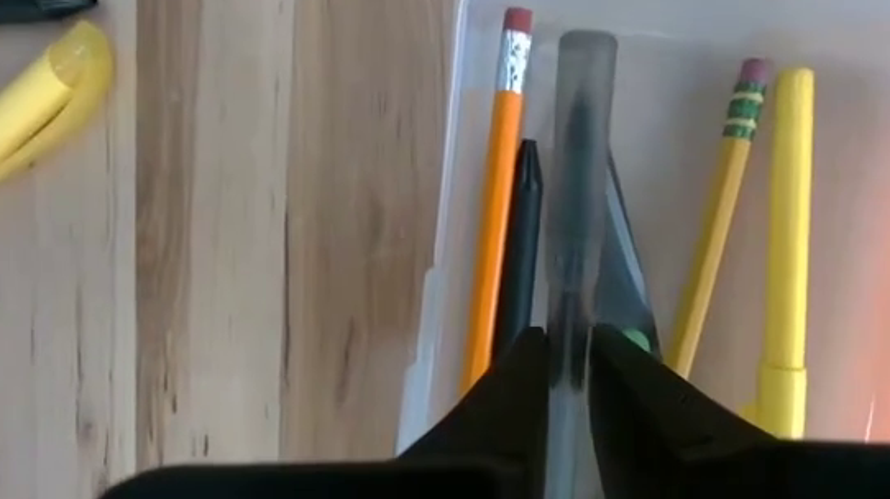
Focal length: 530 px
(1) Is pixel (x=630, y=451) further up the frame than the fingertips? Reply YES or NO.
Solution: NO
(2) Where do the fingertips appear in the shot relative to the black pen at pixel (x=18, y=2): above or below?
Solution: below
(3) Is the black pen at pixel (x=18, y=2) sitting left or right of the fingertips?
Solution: left
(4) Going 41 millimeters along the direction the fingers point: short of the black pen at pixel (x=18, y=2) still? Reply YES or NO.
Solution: YES
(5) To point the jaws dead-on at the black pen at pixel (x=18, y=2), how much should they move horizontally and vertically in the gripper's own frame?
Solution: left 141 millimeters, up 69 millimeters
